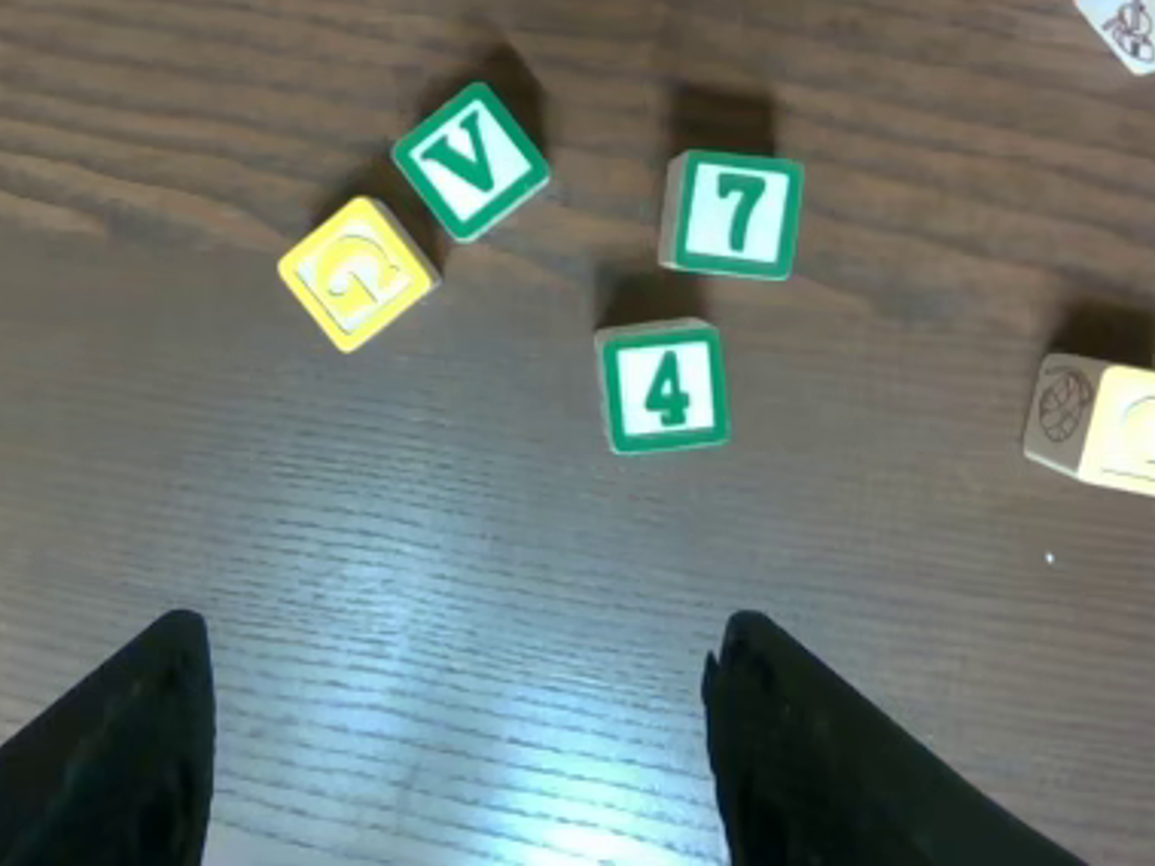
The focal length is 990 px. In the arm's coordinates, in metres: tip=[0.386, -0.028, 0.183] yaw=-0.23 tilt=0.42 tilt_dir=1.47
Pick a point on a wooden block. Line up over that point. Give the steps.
Wooden block: at (361, 272)
Where the gripper would land: (487, 409)
Gap right in the picture ≈ -0.032 m
Gap up in the picture ≈ 0.039 m
Picture right, in the arm's axes = (cos(yaw), sin(yaw)) = (cos(-0.23), sin(-0.23)) = (0.974, -0.228)
Picture up, in the arm's axes = (-sin(yaw), cos(yaw)) = (0.228, 0.974)
Move = gap right * picture right + gap up * picture up = -0.032 * (0.974, -0.228) + 0.039 * (0.228, 0.974) = (-0.022, 0.045) m
New position = tip + move = (0.386, -0.028) + (-0.022, 0.045) = (0.364, 0.017) m
Distance to move = sqrt((-0.022)^2 + 0.045^2) = 0.050 m
Lined up to begin with (within 0.02 m)? 0.050 >= 0.02, so no
